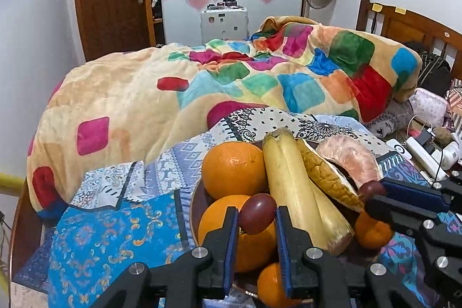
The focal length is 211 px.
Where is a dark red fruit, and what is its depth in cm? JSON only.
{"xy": [257, 218], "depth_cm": 11.2}
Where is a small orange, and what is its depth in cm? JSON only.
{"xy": [274, 287], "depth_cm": 11.4}
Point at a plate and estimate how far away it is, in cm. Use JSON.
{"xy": [194, 206], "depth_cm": 19.3}
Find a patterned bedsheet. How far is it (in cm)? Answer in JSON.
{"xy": [98, 247], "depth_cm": 16.2}
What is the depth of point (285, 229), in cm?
9.5
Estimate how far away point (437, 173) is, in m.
0.451
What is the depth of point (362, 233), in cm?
14.7
